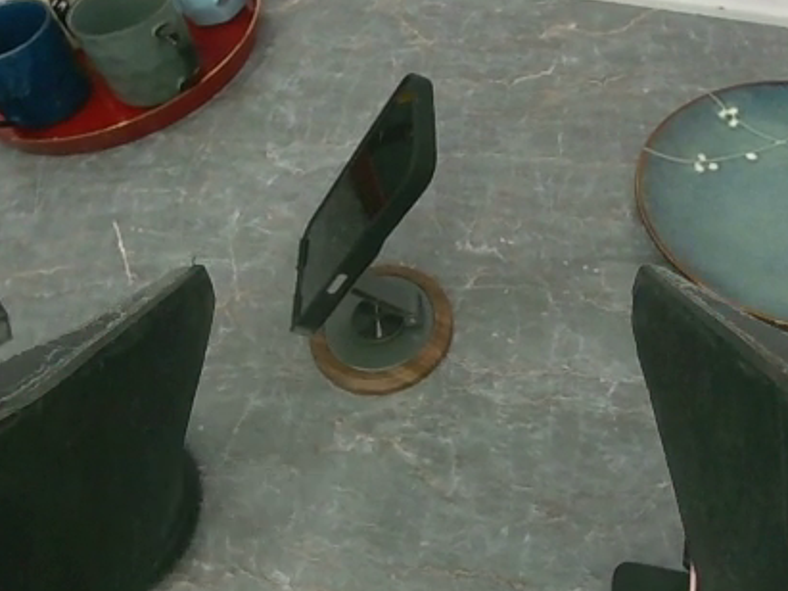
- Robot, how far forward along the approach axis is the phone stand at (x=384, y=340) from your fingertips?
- 15.0 cm
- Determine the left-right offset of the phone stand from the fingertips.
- 2.6 cm left
